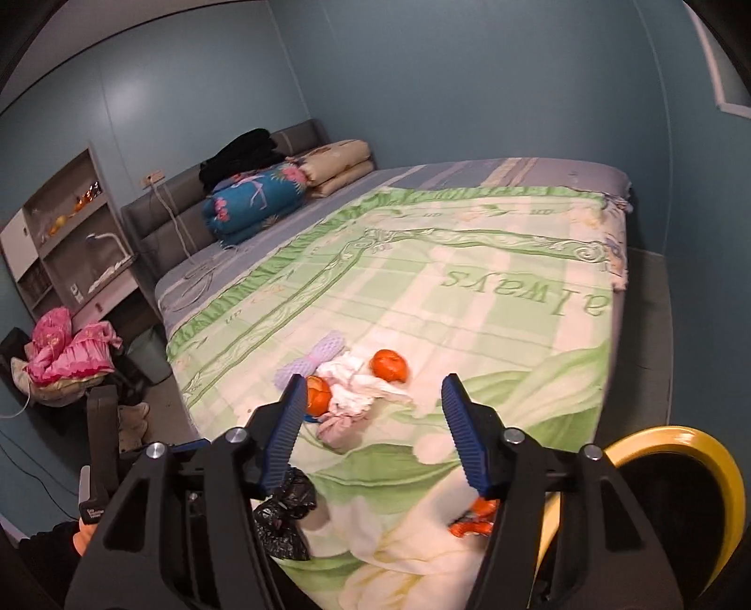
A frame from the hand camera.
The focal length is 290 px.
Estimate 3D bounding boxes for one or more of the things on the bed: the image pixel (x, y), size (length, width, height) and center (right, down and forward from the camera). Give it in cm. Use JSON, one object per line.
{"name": "crumpled white tissue", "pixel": [353, 392], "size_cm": [13.1, 9.3, 5.1], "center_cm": [-3.4, 11.6, 40.3]}

